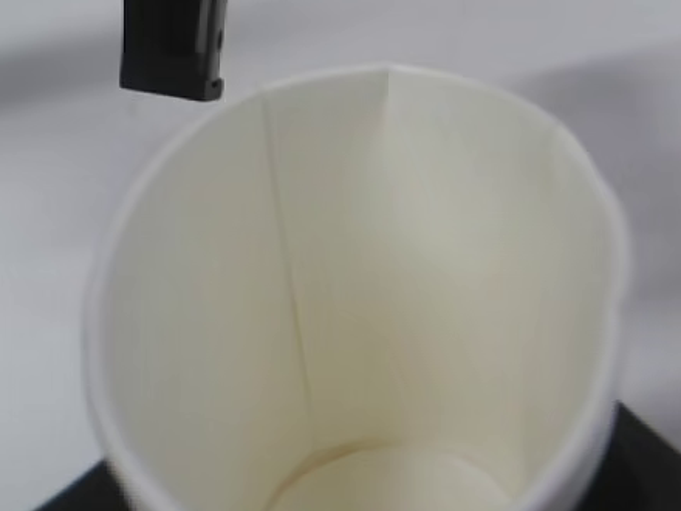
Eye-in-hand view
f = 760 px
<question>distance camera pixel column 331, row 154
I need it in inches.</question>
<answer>4.6</answer>
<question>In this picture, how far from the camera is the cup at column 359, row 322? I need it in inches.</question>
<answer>5.5</answer>
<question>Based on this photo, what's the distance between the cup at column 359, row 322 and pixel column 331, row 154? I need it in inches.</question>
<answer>1.4</answer>
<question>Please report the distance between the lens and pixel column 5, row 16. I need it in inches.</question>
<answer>19.3</answer>
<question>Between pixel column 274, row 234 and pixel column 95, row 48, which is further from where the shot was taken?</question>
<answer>pixel column 95, row 48</answer>
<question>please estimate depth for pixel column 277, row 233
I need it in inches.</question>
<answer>4.8</answer>
